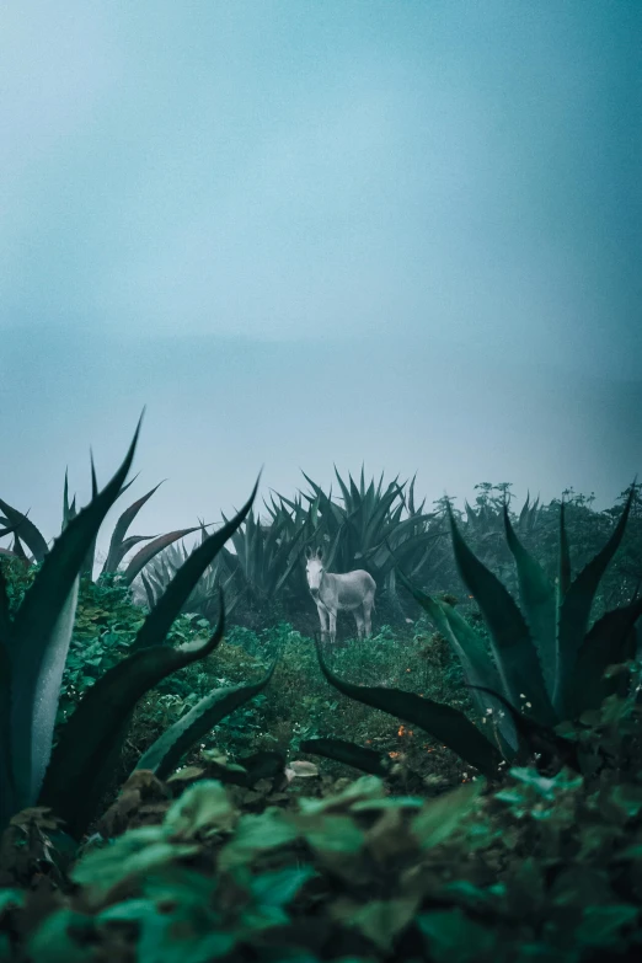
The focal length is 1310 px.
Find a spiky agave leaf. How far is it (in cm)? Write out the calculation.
Position in the image: (108, 727)
Edges: (52, 808), (221, 599)
Span in the image = sqrt((221 - 52)**2 + (808 - 599)**2) = 269 px
Actual span ~ 95.6 cm
Depth = focal length * actual span / span in the image = 1310 * 95.6 / 269 = 465.6 cm
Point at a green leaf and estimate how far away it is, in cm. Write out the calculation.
Position in the image: (48, 640)
Edges: (11, 802), (140, 418)
Span in the image = sqrt((140 - 11)**2 + (802 - 418)**2) = 405 px
Actual span ~ 147.5 cm
Depth = focal length * actual span / span in the image = 1310 * 147.5 / 405 = 477.1 cm
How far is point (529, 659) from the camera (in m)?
5.359
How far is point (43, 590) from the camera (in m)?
4.791
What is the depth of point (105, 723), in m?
4.644
